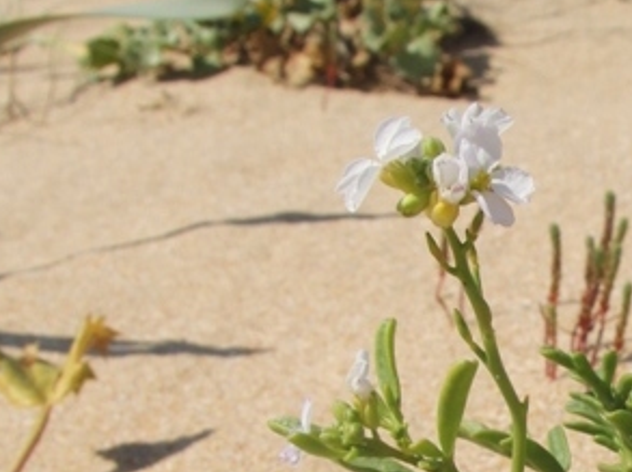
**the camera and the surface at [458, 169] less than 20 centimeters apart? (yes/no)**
no

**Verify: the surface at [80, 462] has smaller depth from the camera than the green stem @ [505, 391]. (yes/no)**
no

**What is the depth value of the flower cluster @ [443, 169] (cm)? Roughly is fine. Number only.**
42

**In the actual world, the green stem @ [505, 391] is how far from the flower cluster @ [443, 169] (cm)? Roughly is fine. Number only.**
4

